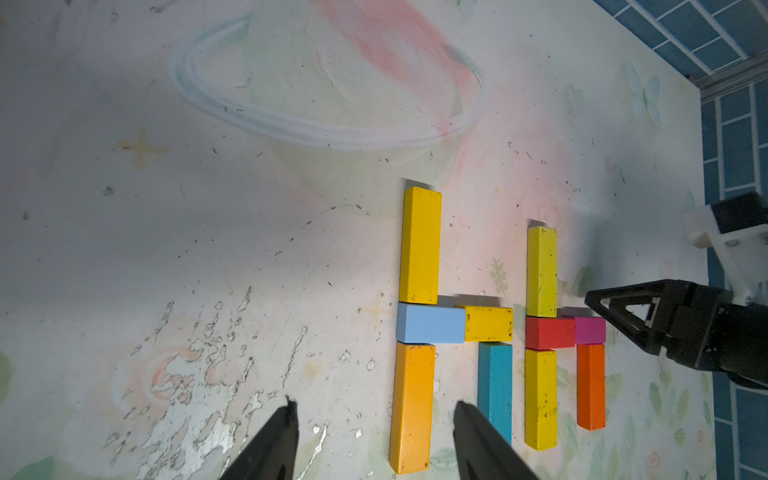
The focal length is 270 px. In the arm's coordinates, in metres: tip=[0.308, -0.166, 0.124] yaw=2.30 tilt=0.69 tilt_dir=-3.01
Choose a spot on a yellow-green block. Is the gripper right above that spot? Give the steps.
Yellow-green block: pixel (540, 359)
Going straight down, the gripper lands at: (311, 341)
Offset right in the image ~ 0.226 m
Offset up in the image ~ -0.033 m
Image right, in the arm's axes = (cos(yaw), sin(yaw)) = (cos(2.30), sin(2.30)) = (-0.666, 0.746)
Image up, in the arm's axes = (-sin(yaw), cos(yaw)) = (-0.746, -0.666)
Move = offset right * image right + offset up * image up = 0.226 * (-0.666, 0.746) + (-0.033) * (-0.746, -0.666) = (-0.126, 0.191) m
Goal = tip + move = (0.308, -0.166) + (-0.126, 0.191) = (0.182, 0.025) m
Length of the move = sqrt((-0.126)**2 + 0.191**2) = 0.229 m
Lined up (within 0.02 m)? 0.229 >= 0.02, so no
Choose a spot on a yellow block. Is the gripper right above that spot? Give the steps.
Yellow block: pixel (420, 262)
Going straight down, the gripper lands at: (311, 341)
Offset right in the image ~ 0.083 m
Offset up in the image ~ 0.055 m
Image right, in the arm's axes = (cos(yaw), sin(yaw)) = (cos(2.30), sin(2.30)) = (-0.666, 0.746)
Image up, in the arm's axes = (-sin(yaw), cos(yaw)) = (-0.746, -0.666)
Move = offset right * image right + offset up * image up = 0.083 * (-0.666, 0.746) + 0.055 * (-0.746, -0.666) = (-0.096, 0.025) m
Goal = tip + move = (0.308, -0.166) + (-0.096, 0.025) = (0.212, -0.141) m
Length of the move = sqrt((-0.096)**2 + 0.025**2) = 0.099 m
Lined up (within 0.02 m)? 0.099 >= 0.02, so no
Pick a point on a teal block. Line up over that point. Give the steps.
Teal block: pixel (494, 359)
Going straight down, the gripper lands at: (311, 341)
Offset right in the image ~ 0.164 m
Offset up in the image ~ -0.025 m
Image right, in the arm's axes = (cos(yaw), sin(yaw)) = (cos(2.30), sin(2.30)) = (-0.666, 0.746)
Image up, in the arm's axes = (-sin(yaw), cos(yaw)) = (-0.746, -0.666)
Move = offset right * image right + offset up * image up = 0.164 * (-0.666, 0.746) + (-0.025) * (-0.746, -0.666) = (-0.091, 0.139) m
Goal = tip + move = (0.308, -0.166) + (-0.091, 0.139) = (0.217, -0.027) m
Length of the move = sqrt((-0.091)**2 + 0.139**2) = 0.166 m
Lined up before moving (within 0.02 m)? 0.166 >= 0.02, so no
